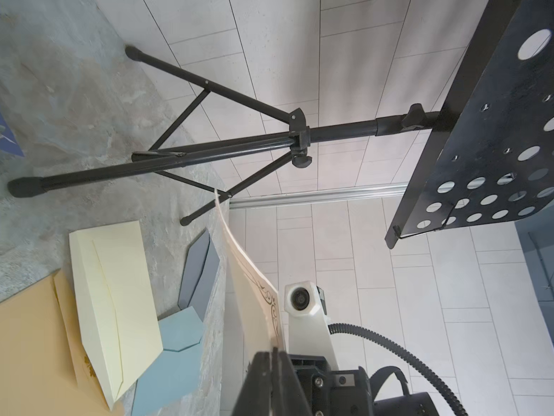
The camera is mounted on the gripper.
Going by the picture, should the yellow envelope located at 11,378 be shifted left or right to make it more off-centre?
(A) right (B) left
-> (B)
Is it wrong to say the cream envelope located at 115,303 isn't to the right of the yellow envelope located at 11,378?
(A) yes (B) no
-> (A)
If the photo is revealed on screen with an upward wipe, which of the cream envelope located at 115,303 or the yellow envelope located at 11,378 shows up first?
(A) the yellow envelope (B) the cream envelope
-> (A)
